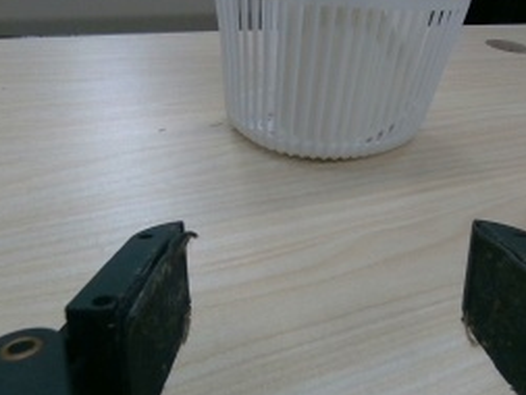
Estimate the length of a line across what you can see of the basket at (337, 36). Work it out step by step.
Actual span ≈ 12.0 cm
Edge pixels: (223, 63), (443, 63)
Span in pixels = 443 − 223 = 220 px
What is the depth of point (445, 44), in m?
0.236
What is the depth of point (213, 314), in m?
0.163
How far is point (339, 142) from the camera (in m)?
0.247
